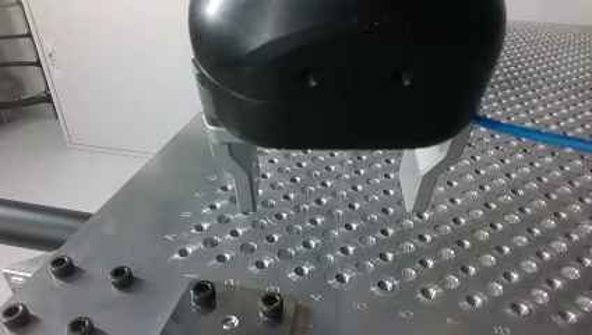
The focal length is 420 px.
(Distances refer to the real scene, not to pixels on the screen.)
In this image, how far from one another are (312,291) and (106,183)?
1.413m

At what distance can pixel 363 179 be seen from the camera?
278mm

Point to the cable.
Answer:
(536,138)

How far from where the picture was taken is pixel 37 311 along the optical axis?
18.0 cm

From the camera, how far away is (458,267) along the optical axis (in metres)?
0.212

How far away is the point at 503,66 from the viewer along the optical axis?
0.492 meters

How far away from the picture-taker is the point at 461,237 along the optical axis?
9.09 inches

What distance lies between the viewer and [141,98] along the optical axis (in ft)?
4.803

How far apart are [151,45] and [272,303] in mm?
1342

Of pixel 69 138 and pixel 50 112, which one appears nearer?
pixel 69 138

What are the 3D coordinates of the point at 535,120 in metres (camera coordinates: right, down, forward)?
(0.201, -0.051, 0.365)

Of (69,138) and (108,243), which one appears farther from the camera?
(69,138)

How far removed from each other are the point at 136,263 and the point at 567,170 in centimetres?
28.4

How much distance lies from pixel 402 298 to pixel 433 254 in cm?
3.6

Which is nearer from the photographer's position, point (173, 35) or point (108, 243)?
point (108, 243)

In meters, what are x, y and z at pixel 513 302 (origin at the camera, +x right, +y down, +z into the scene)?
(0.096, 0.055, 0.194)

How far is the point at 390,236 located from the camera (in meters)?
0.230

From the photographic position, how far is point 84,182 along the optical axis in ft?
4.739
